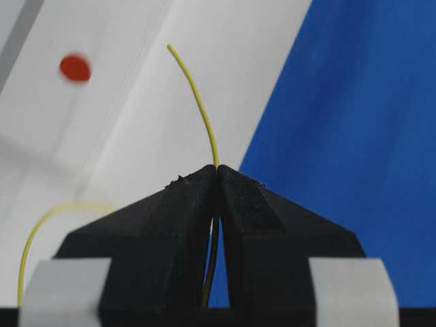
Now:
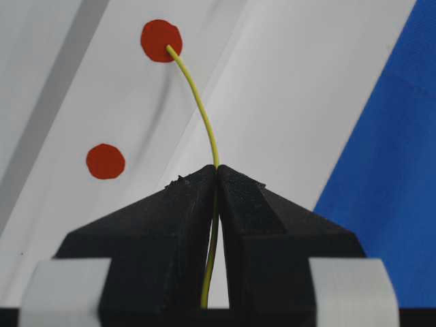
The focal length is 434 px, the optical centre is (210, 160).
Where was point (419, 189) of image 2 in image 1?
[379, 38]
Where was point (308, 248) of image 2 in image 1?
on the gripper
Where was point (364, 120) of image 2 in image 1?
out of view
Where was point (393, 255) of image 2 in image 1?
[361, 97]
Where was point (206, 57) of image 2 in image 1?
out of view
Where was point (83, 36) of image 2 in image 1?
out of view
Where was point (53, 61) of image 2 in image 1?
out of view
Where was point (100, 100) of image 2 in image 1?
out of view
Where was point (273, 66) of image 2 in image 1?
out of view
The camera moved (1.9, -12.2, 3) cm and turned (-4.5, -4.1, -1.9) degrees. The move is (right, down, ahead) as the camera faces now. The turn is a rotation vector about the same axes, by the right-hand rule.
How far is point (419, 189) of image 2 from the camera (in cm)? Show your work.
In image 1: (379, 38)
Lens distortion: small
With the camera's turn undone = (379, 38) rotated by (4.5, 4.1, 1.9) degrees = (426, 2)
Disparity in y = 2 − 189 = -187 px
Pixels from centre = 2 − 160 = -158 px
Depth = (focal length × move down − pixels from centre × move ahead) ÷ disparity = (434 × (-12.2) − (-158) × 3) ÷ (-187) = (-5294.8 − (-474)) ÷ (-187) = -4820.8 ÷ (-187) = 25.8 cm
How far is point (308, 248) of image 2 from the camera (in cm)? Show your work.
In image 1: it moves with the camera, so can't triangulate
Depth by eye ≈ 7.4 cm
